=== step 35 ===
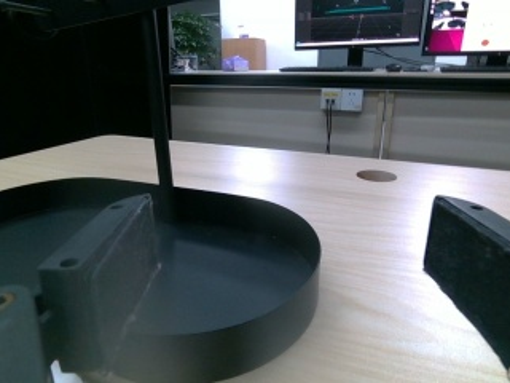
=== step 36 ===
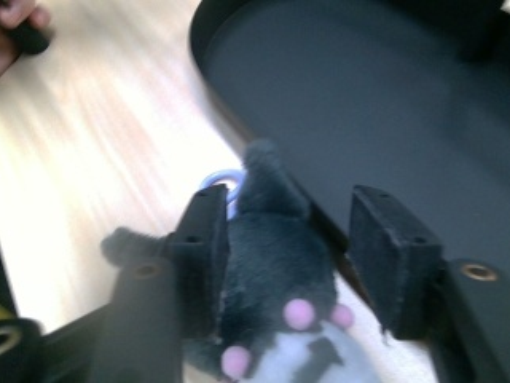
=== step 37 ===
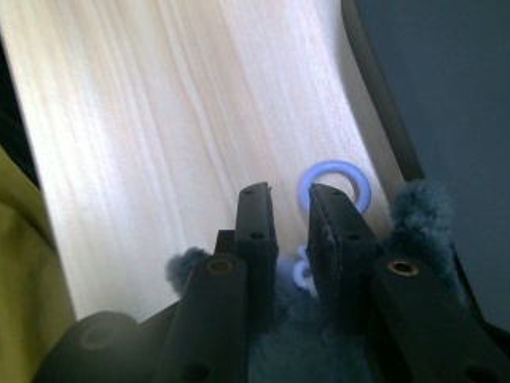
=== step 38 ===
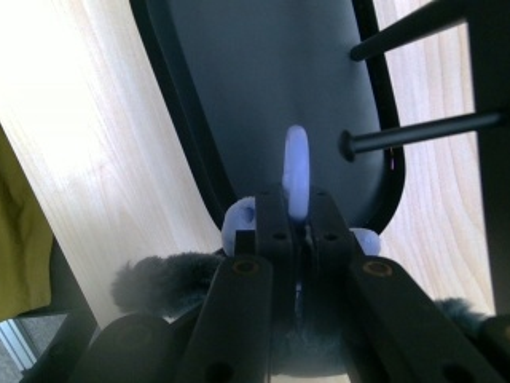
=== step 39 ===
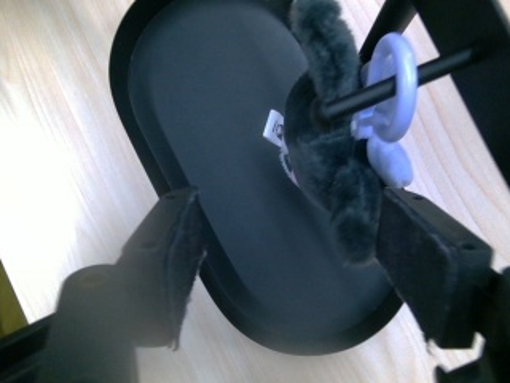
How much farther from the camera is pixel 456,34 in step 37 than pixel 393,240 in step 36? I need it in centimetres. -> 6.2
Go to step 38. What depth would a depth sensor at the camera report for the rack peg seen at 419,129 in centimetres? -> 9.3
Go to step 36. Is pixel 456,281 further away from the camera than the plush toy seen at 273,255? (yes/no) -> no
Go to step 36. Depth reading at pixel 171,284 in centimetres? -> 6.6
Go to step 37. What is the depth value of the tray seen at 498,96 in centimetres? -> 13.2
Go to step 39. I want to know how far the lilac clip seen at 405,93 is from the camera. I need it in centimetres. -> 8.9
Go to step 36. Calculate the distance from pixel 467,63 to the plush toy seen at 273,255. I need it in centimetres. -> 17.5
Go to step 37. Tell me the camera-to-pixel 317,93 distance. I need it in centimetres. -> 14.5
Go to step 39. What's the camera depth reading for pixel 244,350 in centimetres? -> 27.0
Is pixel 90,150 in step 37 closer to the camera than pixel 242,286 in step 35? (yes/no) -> yes
